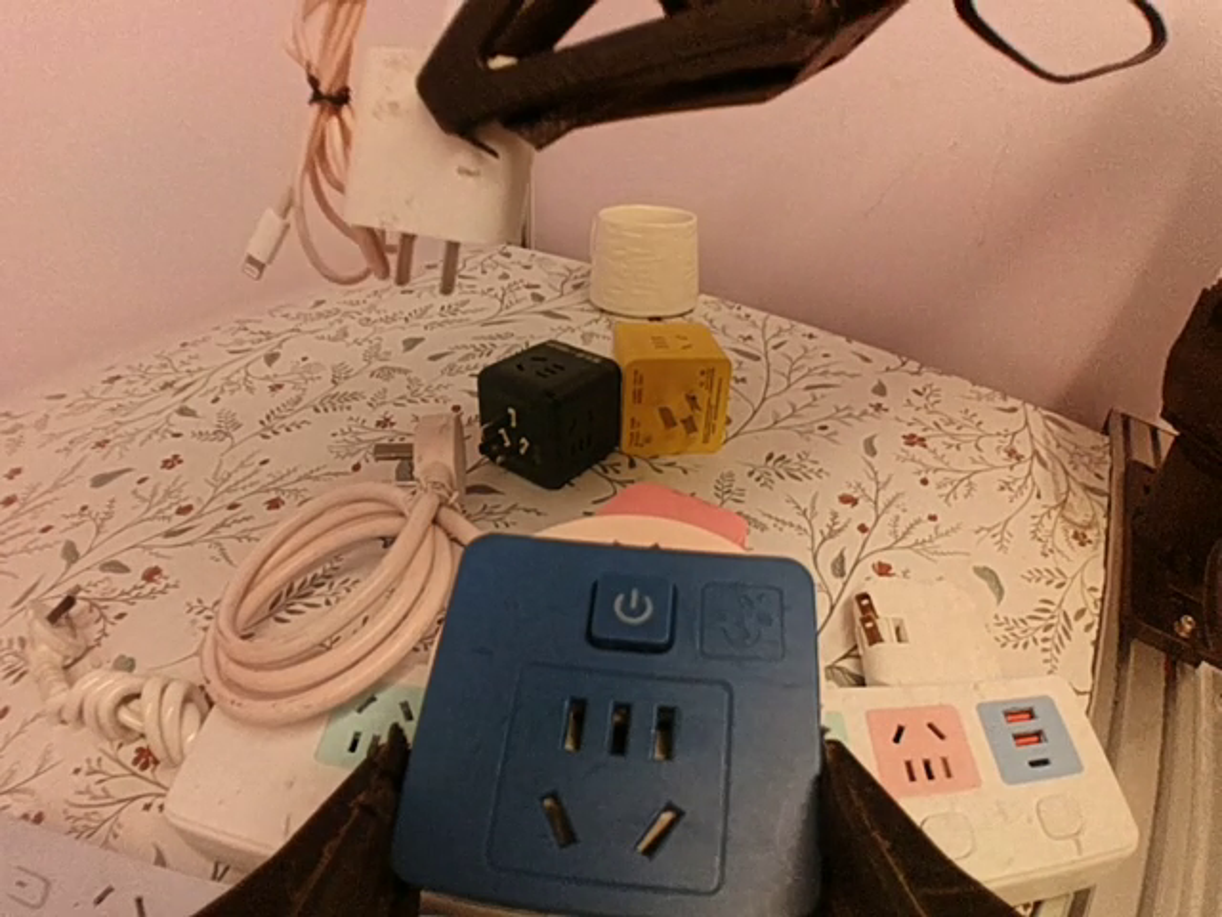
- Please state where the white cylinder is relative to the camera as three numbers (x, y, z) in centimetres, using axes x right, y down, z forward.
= (3.3, -16.0, 53.2)
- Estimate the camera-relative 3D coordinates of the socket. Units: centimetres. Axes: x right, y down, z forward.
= (0.1, 3.9, 8.4)
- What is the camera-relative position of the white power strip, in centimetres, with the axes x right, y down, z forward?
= (11.4, 9.7, 16.2)
